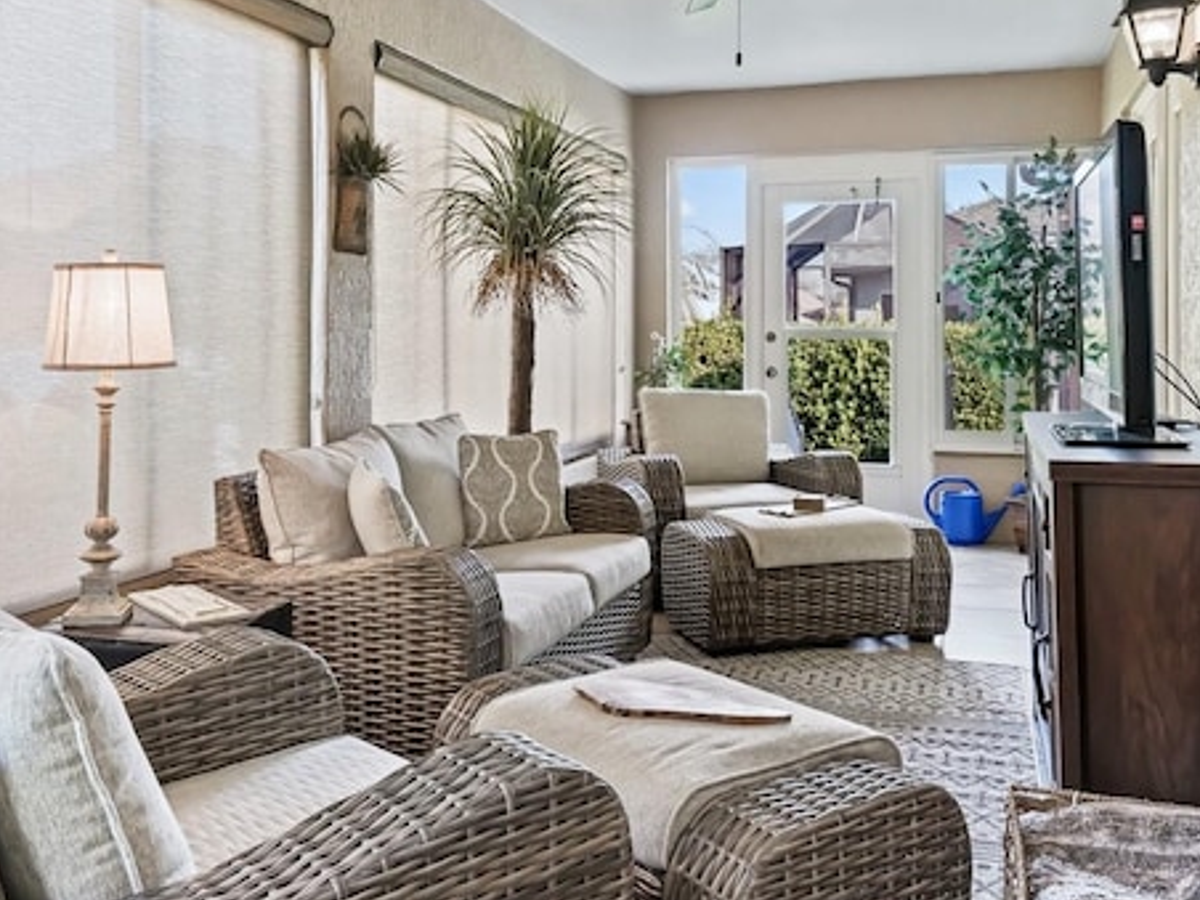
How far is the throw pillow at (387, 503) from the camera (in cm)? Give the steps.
Opposite edges: (361, 461), (400, 551)
Actual size ≈ 25.6 cm
Size in the image = √((400 − 361)² + (551 − 461)²) = 98 px
Focal length ≈ 1180 px
Depth = focal length × actual size / size in the image = 1180 × 25.6 / 98 = 308.2 cm
